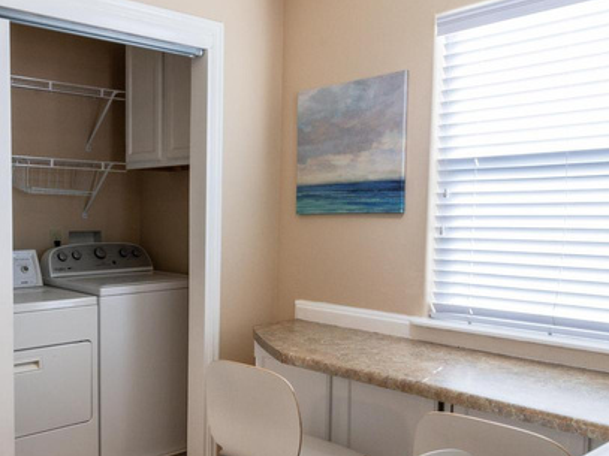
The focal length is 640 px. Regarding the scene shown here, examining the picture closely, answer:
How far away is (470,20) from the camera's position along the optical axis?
2628 mm

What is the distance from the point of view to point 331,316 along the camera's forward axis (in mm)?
2987

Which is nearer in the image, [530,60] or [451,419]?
[451,419]

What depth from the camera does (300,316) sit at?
123 inches

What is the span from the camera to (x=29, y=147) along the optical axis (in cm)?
335

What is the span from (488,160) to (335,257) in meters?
0.77

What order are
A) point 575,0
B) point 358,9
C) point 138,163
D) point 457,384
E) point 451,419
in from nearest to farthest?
point 451,419
point 457,384
point 575,0
point 358,9
point 138,163

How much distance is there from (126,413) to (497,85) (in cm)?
213

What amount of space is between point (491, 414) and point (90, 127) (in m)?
2.71

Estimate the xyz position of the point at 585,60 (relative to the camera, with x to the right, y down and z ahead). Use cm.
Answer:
(89, -54, 239)

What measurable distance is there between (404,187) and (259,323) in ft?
3.11

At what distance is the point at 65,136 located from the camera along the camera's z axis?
11.6ft

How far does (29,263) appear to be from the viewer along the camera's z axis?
3150mm

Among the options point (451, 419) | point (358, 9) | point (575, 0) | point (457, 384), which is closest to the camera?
point (451, 419)

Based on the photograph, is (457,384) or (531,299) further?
(531,299)

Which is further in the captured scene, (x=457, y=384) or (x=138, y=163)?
(x=138, y=163)

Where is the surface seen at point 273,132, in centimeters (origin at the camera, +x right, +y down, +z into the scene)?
(-18, -45, 316)

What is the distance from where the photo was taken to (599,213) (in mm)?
2344

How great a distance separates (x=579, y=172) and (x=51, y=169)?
256 cm

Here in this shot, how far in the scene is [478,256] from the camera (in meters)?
2.60

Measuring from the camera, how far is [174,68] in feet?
11.0

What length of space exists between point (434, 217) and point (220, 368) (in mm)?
1080

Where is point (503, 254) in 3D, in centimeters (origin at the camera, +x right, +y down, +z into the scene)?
(69, 11, 255)
